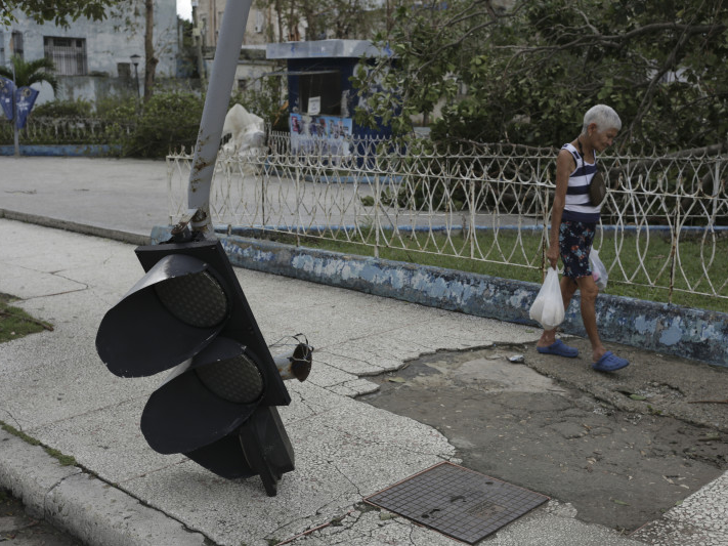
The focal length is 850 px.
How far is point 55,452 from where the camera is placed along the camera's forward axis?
14.2ft

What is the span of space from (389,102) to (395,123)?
0.95 feet

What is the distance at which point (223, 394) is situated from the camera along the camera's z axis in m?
3.79

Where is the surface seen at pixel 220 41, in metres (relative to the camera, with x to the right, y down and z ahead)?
(-0.60, -0.97, 3.58)

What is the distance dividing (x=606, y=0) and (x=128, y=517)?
385 inches

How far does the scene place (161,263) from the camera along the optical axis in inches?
138

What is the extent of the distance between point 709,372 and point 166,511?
3662mm

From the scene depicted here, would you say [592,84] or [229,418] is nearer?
[229,418]

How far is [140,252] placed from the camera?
11.8ft

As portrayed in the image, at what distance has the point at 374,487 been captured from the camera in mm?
3957

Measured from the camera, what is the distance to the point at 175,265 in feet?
11.4

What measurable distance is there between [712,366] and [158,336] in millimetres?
3858

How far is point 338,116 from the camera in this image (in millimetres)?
19797

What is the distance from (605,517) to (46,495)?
253 cm

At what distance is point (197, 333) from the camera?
3620 millimetres

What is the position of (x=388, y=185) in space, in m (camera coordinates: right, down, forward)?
(0.27, -0.96, 9.39)

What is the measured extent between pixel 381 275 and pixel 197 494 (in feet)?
13.2

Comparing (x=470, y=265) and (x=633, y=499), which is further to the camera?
(x=470, y=265)

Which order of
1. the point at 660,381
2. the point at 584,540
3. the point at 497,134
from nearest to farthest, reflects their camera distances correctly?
the point at 584,540 < the point at 660,381 < the point at 497,134

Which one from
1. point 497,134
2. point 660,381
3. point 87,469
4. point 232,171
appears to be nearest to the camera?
point 87,469

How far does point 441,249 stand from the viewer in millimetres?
8603

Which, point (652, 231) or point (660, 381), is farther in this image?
point (652, 231)

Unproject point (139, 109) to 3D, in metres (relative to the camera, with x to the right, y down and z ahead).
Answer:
(-6.74, -4.92, 25.62)
